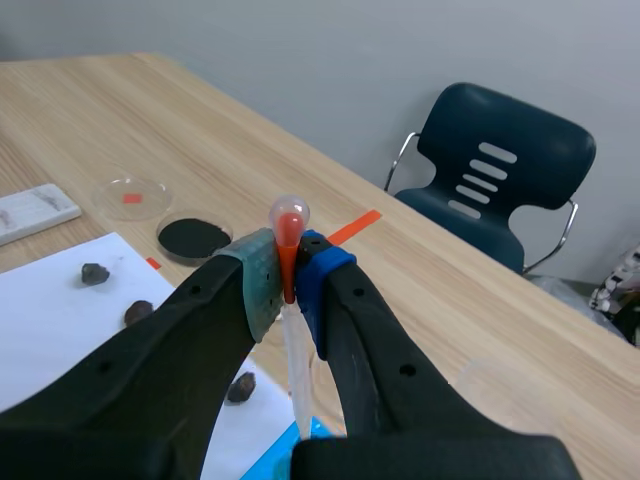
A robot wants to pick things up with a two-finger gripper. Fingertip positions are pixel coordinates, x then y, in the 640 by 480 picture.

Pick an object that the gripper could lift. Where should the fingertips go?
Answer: [[71, 299], [115, 258]]

